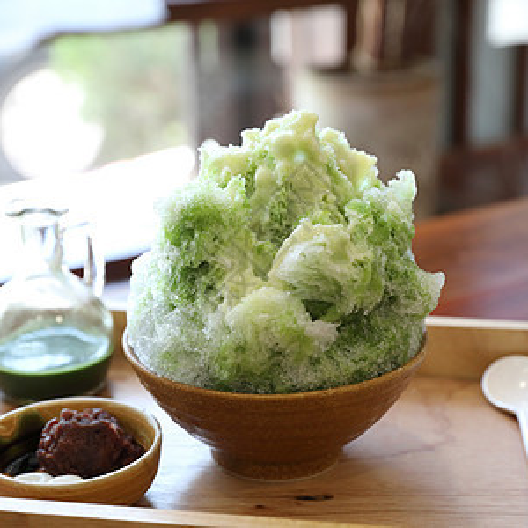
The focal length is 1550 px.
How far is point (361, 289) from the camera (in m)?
0.754
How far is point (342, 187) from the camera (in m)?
0.791
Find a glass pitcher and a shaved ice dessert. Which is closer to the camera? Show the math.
Glass pitcher: pixel (46, 319), depth ≈ 91.3 cm
Shaved ice dessert: pixel (282, 266), depth ≈ 75.2 cm
Comparison: 75.2 < 91.3
Answer: shaved ice dessert
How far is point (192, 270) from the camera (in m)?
0.771
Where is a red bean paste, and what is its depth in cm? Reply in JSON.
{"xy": [85, 444], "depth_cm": 77.5}
